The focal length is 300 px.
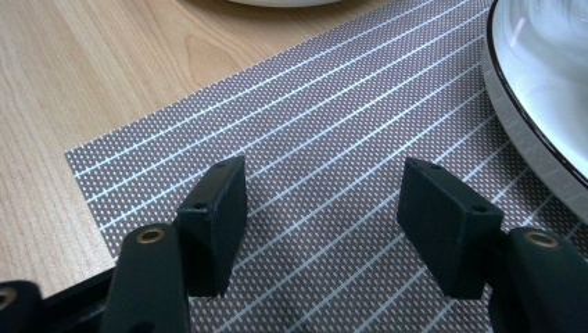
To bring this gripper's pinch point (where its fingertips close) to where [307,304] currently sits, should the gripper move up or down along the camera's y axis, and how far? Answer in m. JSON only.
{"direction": "down", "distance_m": 0.037}

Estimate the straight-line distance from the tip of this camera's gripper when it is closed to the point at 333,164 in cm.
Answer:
1.4

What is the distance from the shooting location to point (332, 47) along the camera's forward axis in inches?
6.16

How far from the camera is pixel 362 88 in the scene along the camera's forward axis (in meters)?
0.14

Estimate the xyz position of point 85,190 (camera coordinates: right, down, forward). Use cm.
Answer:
(-7.7, 0.9, 11.0)

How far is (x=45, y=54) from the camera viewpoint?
0.14 metres

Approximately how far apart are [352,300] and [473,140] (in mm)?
88

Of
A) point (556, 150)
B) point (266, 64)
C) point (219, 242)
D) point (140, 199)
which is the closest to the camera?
point (219, 242)

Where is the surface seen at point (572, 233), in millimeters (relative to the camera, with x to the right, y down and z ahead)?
(104, 25, 112)

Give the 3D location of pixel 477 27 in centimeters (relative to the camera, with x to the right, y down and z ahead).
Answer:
(10.6, -8.0, 17.2)

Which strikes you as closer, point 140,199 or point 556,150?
point 556,150

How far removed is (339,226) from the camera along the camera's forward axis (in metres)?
0.11

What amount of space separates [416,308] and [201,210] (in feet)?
0.25

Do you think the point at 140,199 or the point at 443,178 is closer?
the point at 443,178

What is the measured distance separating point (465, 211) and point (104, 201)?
0.375 feet

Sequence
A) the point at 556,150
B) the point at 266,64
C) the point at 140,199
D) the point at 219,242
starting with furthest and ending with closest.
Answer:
1. the point at 266,64
2. the point at 140,199
3. the point at 556,150
4. the point at 219,242

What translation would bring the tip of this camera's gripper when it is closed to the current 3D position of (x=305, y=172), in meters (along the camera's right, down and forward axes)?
(-0.004, -0.004, 0.006)

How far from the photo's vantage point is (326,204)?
0.11 m

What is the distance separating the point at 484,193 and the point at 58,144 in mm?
170

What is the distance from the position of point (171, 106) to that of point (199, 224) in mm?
85

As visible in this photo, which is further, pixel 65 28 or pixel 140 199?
pixel 65 28

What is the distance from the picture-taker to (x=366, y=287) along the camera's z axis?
0.324ft

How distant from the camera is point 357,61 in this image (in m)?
0.15

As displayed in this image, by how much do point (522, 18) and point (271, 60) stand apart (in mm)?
125

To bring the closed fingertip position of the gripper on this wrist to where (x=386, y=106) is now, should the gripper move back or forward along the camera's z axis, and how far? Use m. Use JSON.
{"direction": "forward", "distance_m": 0.026}

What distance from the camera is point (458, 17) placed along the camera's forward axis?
0.578 feet

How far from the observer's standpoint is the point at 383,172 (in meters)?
0.12
